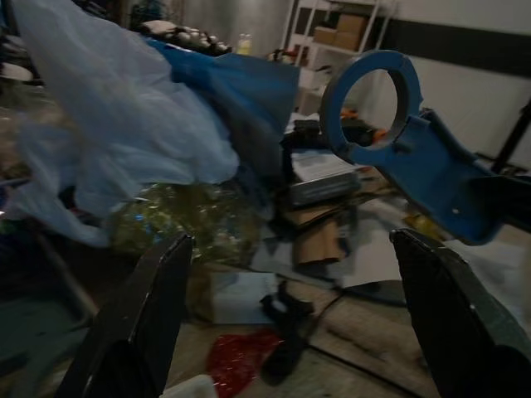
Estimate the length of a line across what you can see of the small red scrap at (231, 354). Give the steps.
Physical size ≈ 3.4 cm
Edges: (214, 342), (257, 372)
Apparent size = sqrt((257 - 214)^2 + (372 - 342)^2) = 52 px
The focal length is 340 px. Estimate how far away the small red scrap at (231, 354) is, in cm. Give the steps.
Distance from the camera = focal length * physical size / apparent size = 340 * 3.4 / 52 = 22.2 cm
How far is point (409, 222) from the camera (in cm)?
42.5
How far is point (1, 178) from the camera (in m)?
0.26
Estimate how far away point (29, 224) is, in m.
0.23
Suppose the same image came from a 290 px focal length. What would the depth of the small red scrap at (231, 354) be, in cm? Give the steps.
Distance from the camera = focal length * physical size / apparent size = 290 * 3.4 / 52 = 19.0 cm
